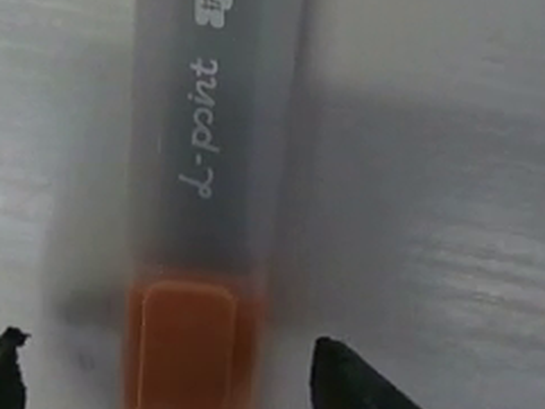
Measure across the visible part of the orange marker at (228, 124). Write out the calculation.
Actual size ≈ 2.3 cm
Opposite edges: (133, 116), (284, 130)
Size in pixels = √((284 - 133)² + (130 - 116)²) = 152 px
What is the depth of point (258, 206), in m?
0.138
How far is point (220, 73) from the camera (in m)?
0.125
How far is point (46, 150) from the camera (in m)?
0.145
